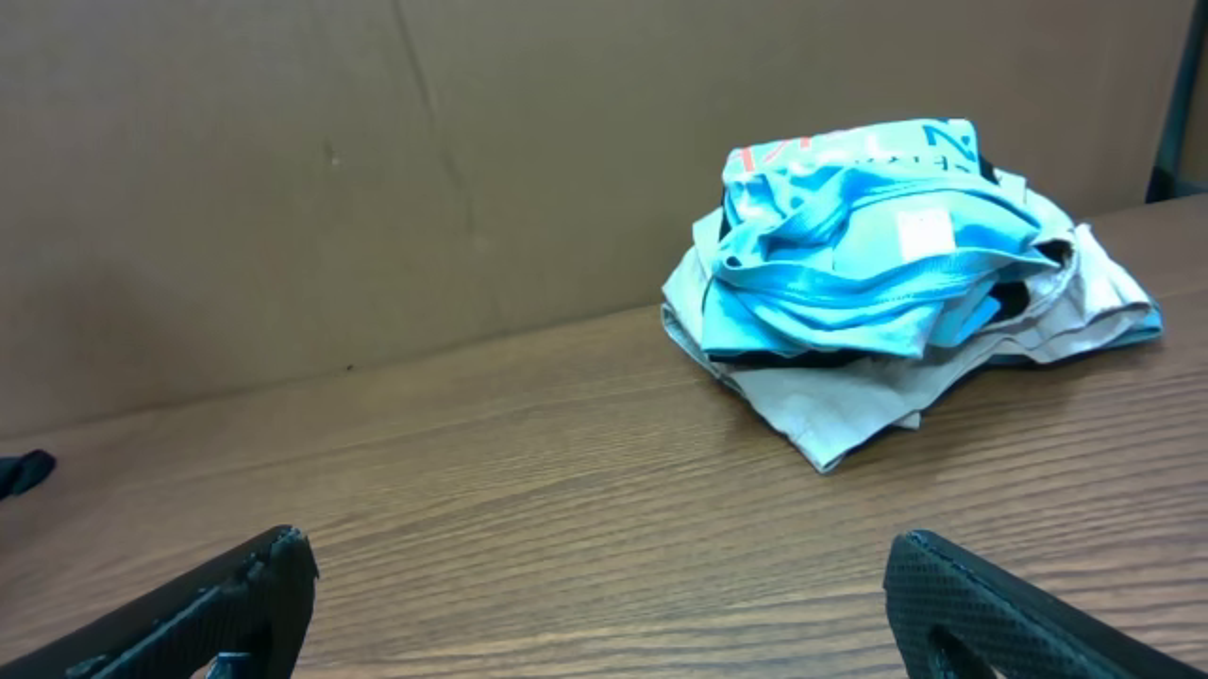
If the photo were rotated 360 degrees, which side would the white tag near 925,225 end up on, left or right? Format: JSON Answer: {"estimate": "right"}
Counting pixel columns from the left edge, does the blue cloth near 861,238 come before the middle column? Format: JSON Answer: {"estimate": "no"}
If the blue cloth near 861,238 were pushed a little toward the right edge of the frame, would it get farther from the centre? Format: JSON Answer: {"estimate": "yes"}
